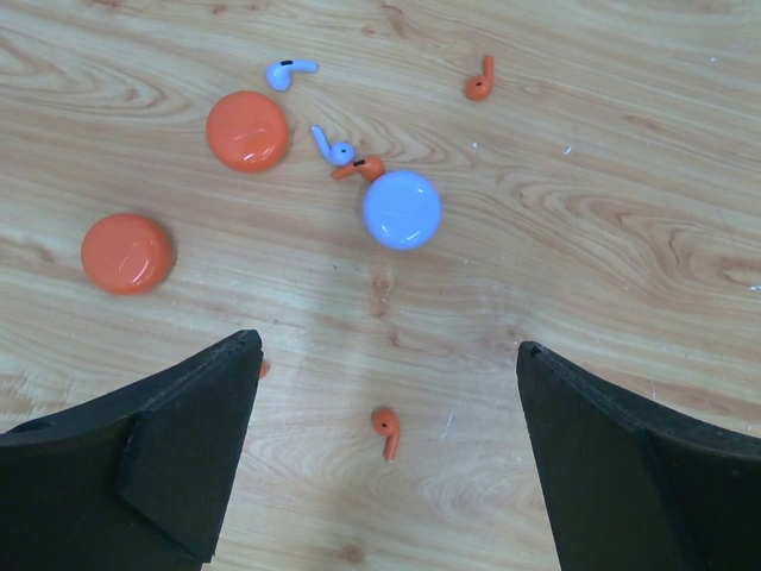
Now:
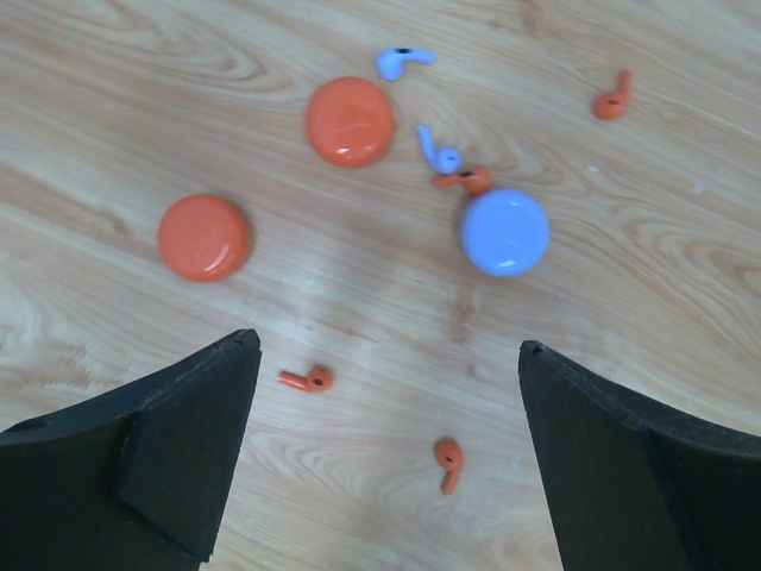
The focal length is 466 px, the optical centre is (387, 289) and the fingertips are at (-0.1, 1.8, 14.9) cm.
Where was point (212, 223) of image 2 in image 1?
[133, 239]
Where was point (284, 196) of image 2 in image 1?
[199, 207]
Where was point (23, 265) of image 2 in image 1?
out of view
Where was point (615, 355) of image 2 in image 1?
[523, 307]
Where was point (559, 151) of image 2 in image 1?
[442, 133]
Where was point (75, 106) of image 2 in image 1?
out of view
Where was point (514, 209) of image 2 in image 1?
[407, 189]
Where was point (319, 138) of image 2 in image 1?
[222, 149]
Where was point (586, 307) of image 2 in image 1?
[490, 268]
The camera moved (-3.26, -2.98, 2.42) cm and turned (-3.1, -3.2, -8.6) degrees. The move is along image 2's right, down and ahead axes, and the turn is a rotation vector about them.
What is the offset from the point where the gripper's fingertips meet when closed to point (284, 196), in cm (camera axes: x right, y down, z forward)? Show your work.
Same point in image 1: (199, 207)
Lens distortion: small
Corrected for the turn = (199, 207) rotated by (3.1, 3.2, 8.6) degrees = (242, 158)
Shift in x = 242 - 284 = -42 px
Pixels from centre = 242 - 387 = -145 px
Depth = (focal length * move right - pixels from centre * move ahead) / shift = (466 * (-3.26) - (-145) * 2.42) / (-42) = (-1519.16 - (-350.9)) / (-42) = -1168.26 / (-42) = 27.8 cm
Right of the camera = (x - centre x) * depth / focal length = (284 - 387) * 27.8 / 466 = -6.1 cm
Down from the camera = (y - centre y) * depth / focal length = (196 - 289) * 27.8 / 466 = -5.5 cm
From the fingertips = (right, down, depth) - fingertips = (-6.1, -5.5, 27.8) - (-0.1, 1.8, 14.9) = (-6.0, -7.3, 12.9) cm
Would closing now pinch that exact spot? no
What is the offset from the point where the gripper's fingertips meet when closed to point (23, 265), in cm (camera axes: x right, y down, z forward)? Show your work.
Same point in image 1: out of view, so can't triangulate
Depth: about 27.1 cm
Right of the camera: about -21.5 cm
Down from the camera: about -1.4 cm
From the fingertips = (right, down, depth) - fingertips = (-21.5, -1.4, 27.1) - (-0.1, 1.8, 14.9) = (-21.4, -3.2, 12.2) cm
Would closing now pinch that exact spot? no
